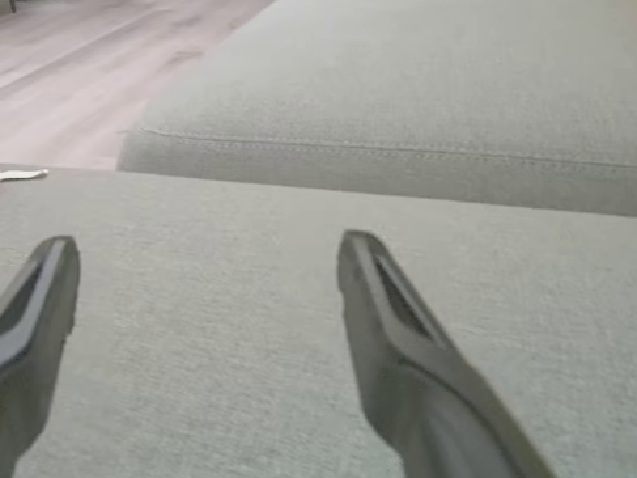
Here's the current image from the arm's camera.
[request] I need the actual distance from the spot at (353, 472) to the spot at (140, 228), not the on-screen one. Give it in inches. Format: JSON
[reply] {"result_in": 7}
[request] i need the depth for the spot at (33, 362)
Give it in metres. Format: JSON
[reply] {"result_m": 0.08}
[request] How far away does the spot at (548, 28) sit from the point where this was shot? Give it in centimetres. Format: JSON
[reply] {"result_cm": 74}
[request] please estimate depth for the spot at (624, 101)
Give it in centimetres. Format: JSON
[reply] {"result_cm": 57}
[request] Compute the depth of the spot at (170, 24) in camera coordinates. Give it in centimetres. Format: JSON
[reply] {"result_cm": 253}
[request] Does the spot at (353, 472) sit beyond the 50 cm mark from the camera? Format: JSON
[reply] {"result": false}
